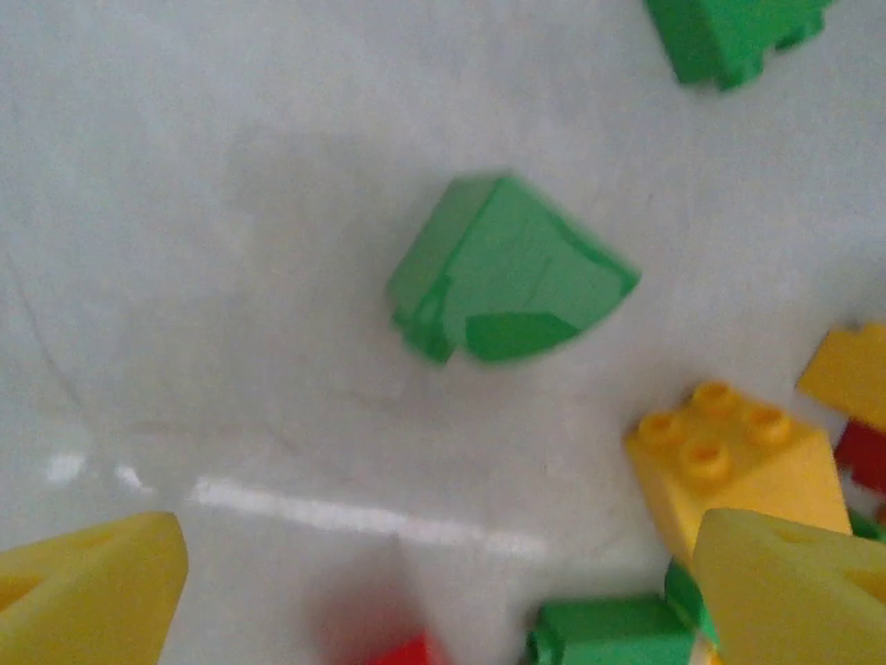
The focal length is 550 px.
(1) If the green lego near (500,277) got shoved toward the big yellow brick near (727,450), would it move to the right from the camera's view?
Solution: yes
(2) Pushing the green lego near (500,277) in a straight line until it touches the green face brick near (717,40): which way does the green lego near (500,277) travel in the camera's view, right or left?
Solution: right
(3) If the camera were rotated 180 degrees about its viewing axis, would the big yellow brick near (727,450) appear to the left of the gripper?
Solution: yes
